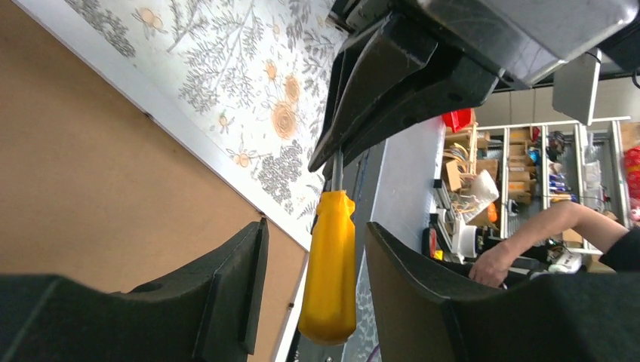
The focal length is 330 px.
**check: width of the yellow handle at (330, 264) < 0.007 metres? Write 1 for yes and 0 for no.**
0

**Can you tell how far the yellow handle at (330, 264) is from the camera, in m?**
Its depth is about 0.120 metres.

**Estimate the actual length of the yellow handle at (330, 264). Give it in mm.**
Roughly 61 millimetres at its longest.

